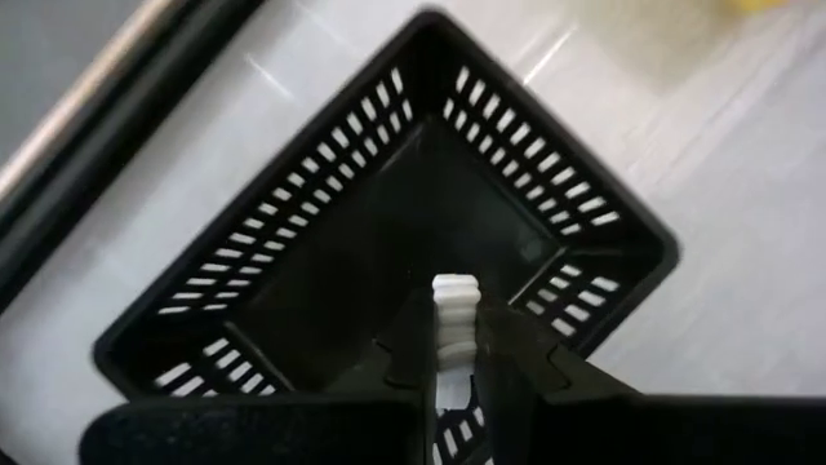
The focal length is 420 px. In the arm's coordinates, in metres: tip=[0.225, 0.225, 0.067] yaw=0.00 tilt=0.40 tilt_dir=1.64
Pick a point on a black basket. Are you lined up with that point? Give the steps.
Black basket: pixel (434, 180)
Where the gripper would land: (455, 310)
Offset right in the picture ≈ -0.005 m
Offset up in the picture ≈ 0.047 m
Picture right, in the arm's axes = (cos(yaw), sin(yaw)) = (cos(0.00), sin(0.00)) = (1.000, 0.000)
Picture up, in the arm's axes = (-sin(yaw), cos(yaw)) = (0.000, 1.000)
Move = offset right × picture right + offset up × picture up = -0.005 × (1.000, 0.000) + 0.047 × (0.000, 1.000) = (-0.005, 0.047) m
Target = tip + move = (0.225, 0.225) + (-0.005, 0.047) = (0.220, 0.272) m
Length of the move = √((-0.005)² + 0.047²) = 0.047 m
Lined up (within 0.02 m)? 0.047 ≥ 0.02, so no
